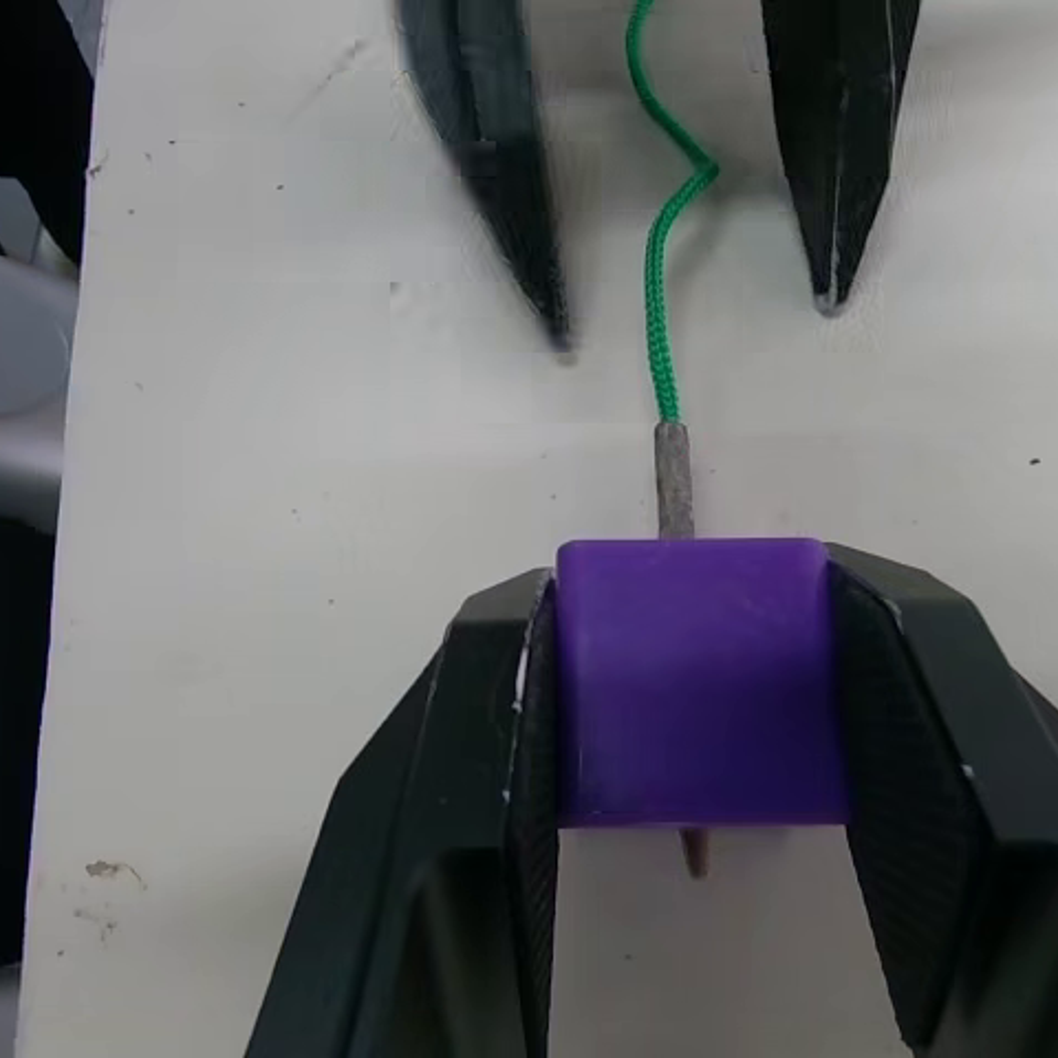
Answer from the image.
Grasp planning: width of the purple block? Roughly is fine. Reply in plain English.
About 0.03 m, judging by the image.

